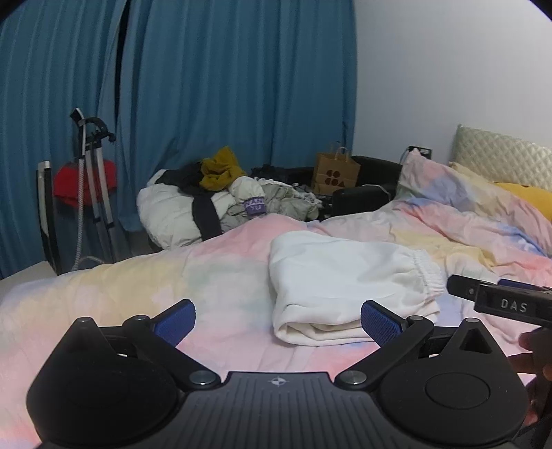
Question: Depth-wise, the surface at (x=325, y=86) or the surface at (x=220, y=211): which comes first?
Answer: surface at (x=220, y=211)

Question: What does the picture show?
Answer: A white garment lies on a pastel-covered bed in front of black gripper fingers, with a pile of clothes and bags behind it and long curtains in the background.

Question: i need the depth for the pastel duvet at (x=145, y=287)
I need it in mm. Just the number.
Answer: 498

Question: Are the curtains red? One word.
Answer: Blue

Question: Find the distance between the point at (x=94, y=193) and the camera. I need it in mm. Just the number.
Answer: 1155

